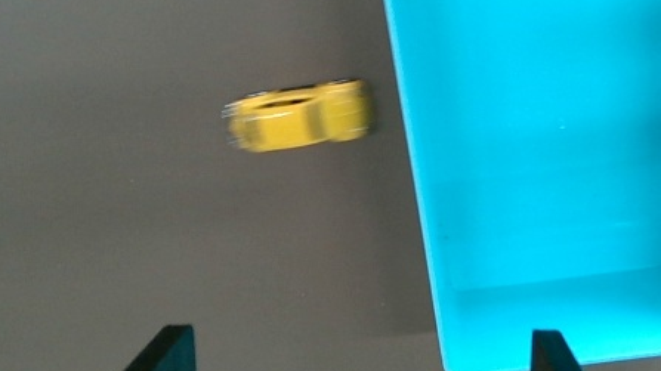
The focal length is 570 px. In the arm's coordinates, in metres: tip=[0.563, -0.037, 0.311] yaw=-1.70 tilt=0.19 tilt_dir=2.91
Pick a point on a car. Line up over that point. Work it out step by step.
Car: at (299, 117)
Spot straight below the gripper: (395, 91)
Error right in the image ~ -0.067 m
Error up in the image ~ -0.004 m
Image right, in the arm's axes = (cos(yaw), sin(yaw)) = (cos(-1.70), sin(-1.70)) = (-0.129, -0.992)
Image up, in the arm's axes = (-sin(yaw), cos(yaw)) = (0.992, -0.129)
Move = error right * image right + error up * image up = -0.067 * (-0.129, -0.992) + (-0.004) * (0.992, -0.129) = (0.005, 0.067) m
New position = tip + move = (0.563, -0.037) + (0.005, 0.067) = (0.568, 0.030) m
Length of the move = sqrt(0.005**2 + 0.067**2) = 0.067 m
Lined up already (within 0.02 m)? 0.067 >= 0.02, so no
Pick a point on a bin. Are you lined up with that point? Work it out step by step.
Bin: at (580, 145)
Spot straight below the gripper: (395, 91)
Error right in the image ~ 0.152 m
Error up in the image ~ -0.047 m
Image right, in the arm's axes = (cos(yaw), sin(yaw)) = (cos(-1.70), sin(-1.70)) = (-0.129, -0.992)
Image up, in the arm's axes = (-sin(yaw), cos(yaw)) = (0.992, -0.129)
Move = error right * image right + error up * image up = 0.152 * (-0.129, -0.992) + (-0.047) * (0.992, -0.129) = (-0.066, -0.145) m
New position = tip + move = (0.563, -0.037) + (-0.066, -0.145) = (0.497, -0.182) m
Length of the move = sqrt((-0.066)**2 + (-0.145)**2) = 0.159 m
Lined up (within 0.02 m)? 0.159 >= 0.02, so no
